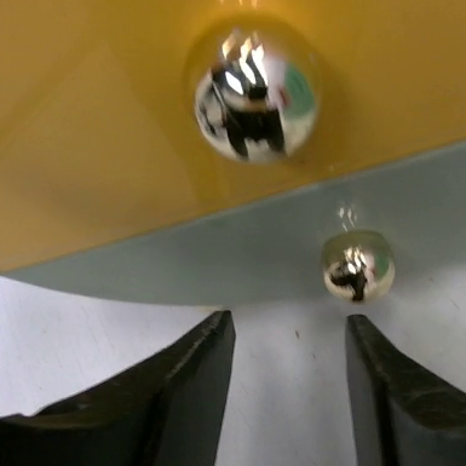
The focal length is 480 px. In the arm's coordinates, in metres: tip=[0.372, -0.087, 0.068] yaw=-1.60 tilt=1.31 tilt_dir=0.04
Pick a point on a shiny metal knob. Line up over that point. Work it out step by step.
Shiny metal knob: at (255, 91)
Going straight down, the gripper lands at: (327, 363)
Error right in the image ≈ 0.021 m, after correcting for the viewing angle (in raw pixels, the point is left of the landing spot)
Error up in the image ≈ 0.014 m
Image right, in the arm's axes = (cos(yaw), sin(yaw)) = (cos(-1.60), sin(-1.60)) = (-0.029, -1.000)
Image up, in the arm's axes = (-sin(yaw), cos(yaw)) = (1.000, -0.029)
Move = error right × image right + error up × image up = 0.021 × (-0.029, -1.000) + 0.014 × (1.000, -0.029) = (0.013, -0.021) m
Target = tip + move = (0.372, -0.087) + (0.013, -0.021) = (0.385, -0.108) m
Length of the move = √(0.013² + (-0.021)²) = 0.025 m
Lined up before moving (within 0.02 m)? 0.025 ≥ 0.02, so no
